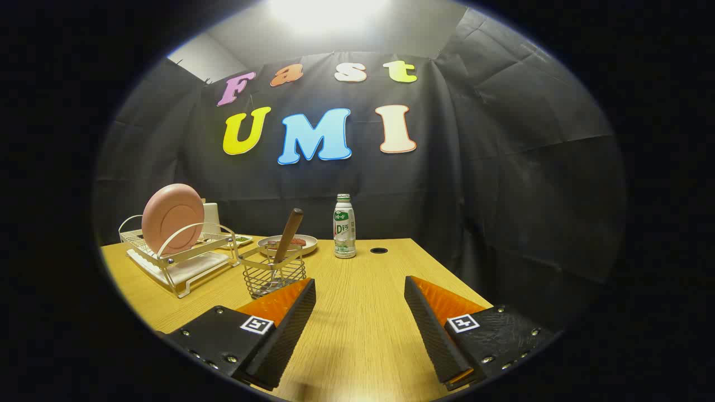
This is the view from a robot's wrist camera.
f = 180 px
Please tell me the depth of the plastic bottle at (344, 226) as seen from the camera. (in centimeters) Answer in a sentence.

From the lens, the plastic bottle at (344, 226) is about 47.6 centimeters away.

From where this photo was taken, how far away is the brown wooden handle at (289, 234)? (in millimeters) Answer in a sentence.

Relative to the camera, the brown wooden handle at (289, 234) sits at a depth of 208 millimeters.

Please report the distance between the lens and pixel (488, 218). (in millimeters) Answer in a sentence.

From the lens, pixel (488, 218) is about 607 millimeters away.

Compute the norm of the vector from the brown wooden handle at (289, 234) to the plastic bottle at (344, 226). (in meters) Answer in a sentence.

The 3D distance between the brown wooden handle at (289, 234) and the plastic bottle at (344, 226) comes to 0.272 meters.

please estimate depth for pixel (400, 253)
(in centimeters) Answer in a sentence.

From where the picture was taken, pixel (400, 253) is about 52.4 centimeters away.

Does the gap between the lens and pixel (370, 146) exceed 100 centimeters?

No

